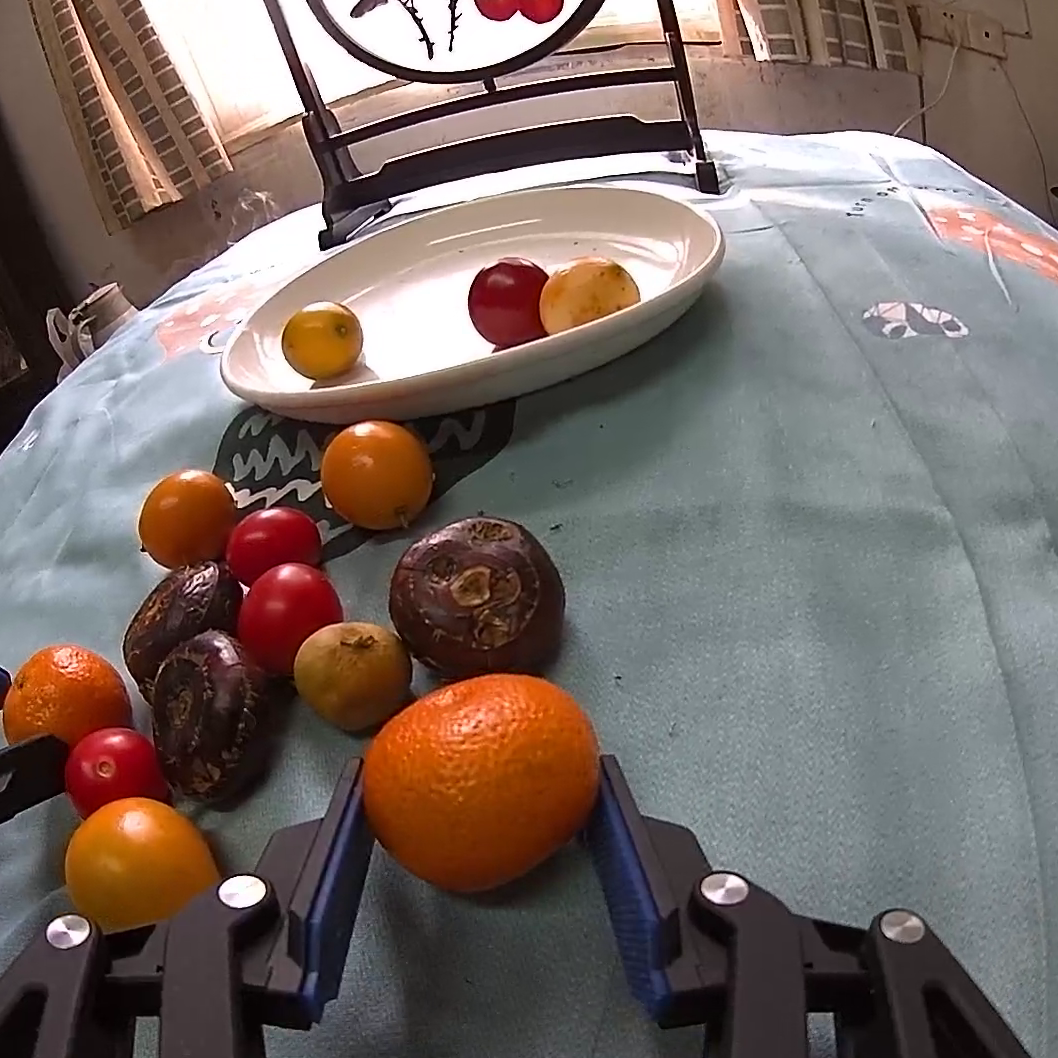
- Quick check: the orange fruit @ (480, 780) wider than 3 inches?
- Nope
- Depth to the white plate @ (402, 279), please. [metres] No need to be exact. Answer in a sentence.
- In this image, the depth of the white plate @ (402, 279) is roughly 0.35 metres.
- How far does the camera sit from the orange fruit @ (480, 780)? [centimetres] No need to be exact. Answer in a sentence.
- The orange fruit @ (480, 780) is at a depth of 9 centimetres.
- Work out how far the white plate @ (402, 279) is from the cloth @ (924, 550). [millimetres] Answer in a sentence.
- The distance separating the white plate @ (402, 279) and the cloth @ (924, 550) is roughly 336 millimetres.
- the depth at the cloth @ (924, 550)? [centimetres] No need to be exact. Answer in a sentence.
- The cloth @ (924, 550) sits 13 centimetres from the camera.
